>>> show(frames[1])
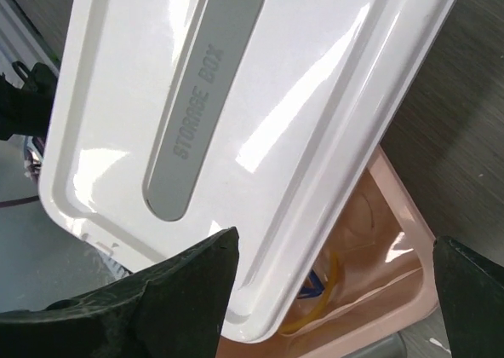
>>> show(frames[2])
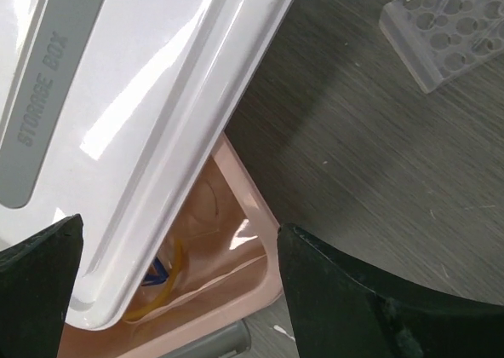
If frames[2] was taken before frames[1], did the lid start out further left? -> yes
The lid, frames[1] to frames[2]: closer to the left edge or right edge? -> left edge
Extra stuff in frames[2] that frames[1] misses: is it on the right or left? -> right
